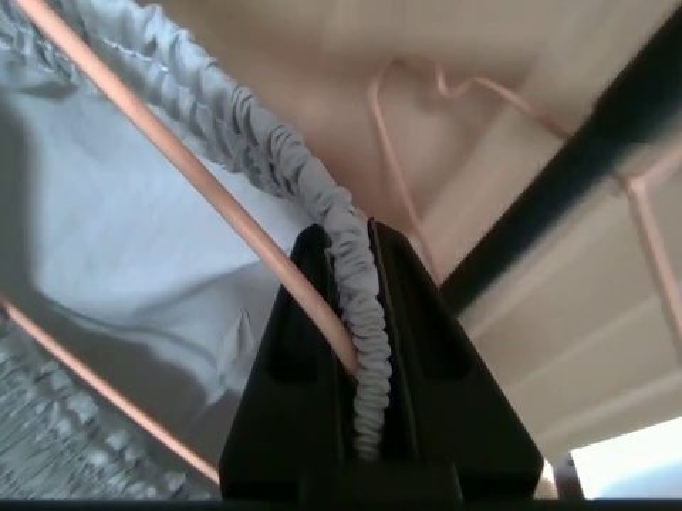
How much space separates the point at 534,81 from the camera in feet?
1.282

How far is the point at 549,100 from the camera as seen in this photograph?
0.410 meters

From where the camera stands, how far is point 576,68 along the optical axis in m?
0.384

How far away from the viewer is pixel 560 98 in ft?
1.341
